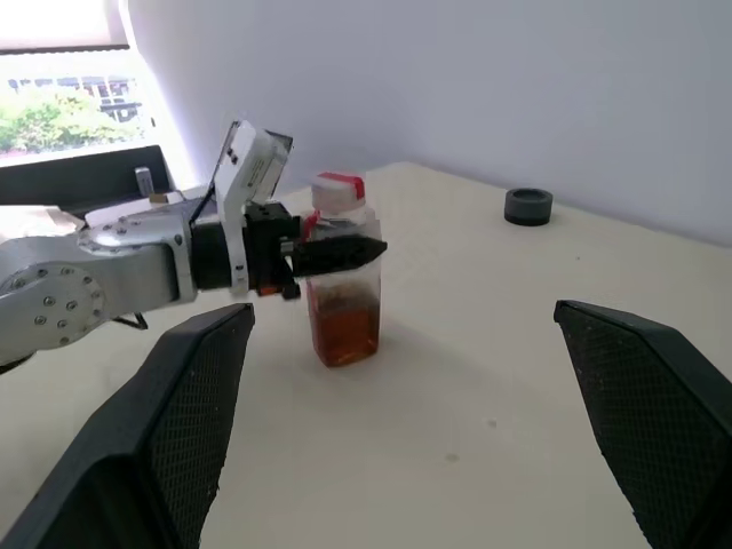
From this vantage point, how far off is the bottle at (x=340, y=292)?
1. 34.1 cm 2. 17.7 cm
1.
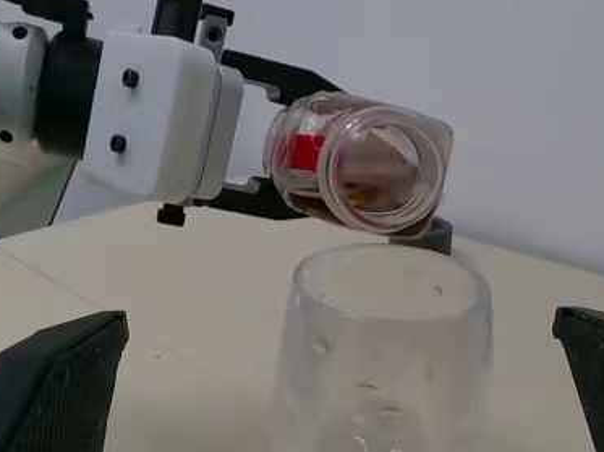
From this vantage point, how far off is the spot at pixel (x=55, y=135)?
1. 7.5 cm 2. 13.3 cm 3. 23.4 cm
3.
